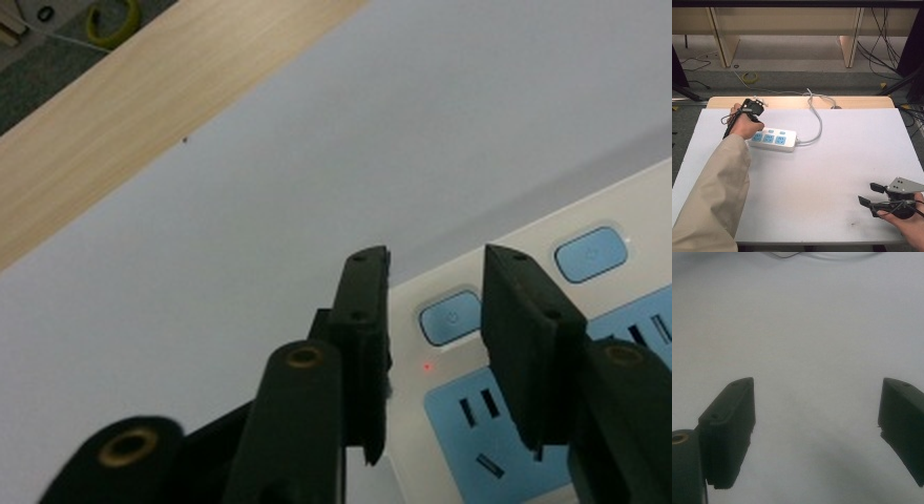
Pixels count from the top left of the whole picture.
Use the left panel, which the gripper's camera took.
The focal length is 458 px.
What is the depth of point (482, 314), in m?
0.125
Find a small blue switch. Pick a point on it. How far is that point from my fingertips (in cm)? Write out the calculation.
Where the fingertips would meet: pixel (437, 282), depth ≈ 11.4 cm
Small blue switch: pixel (450, 318), depth ≈ 13.0 cm
Forward = object depth - fingertip depth = 13.0 - 11.4 = 1.6 cm
Right of the fingertips ≈ 0.5 cm
Down from the fingertips ≈ 1.1 cm
Total distance = √(forward² + right² + down²) = √(1.6² + 0.5² + 1.1²) = 2.0 cm
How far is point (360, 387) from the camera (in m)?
0.076
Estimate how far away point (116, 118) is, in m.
0.247
